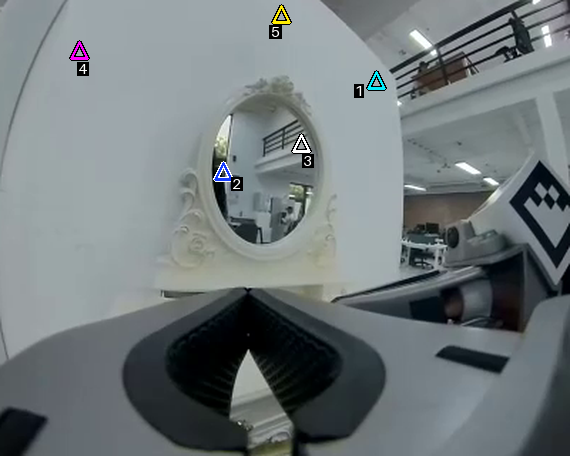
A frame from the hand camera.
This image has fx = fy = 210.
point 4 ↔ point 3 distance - 94.4cm
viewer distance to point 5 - 70.7cm
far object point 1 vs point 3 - point 1
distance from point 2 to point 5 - 83.3cm
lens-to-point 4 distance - 37.4cm
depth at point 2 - 68.6cm
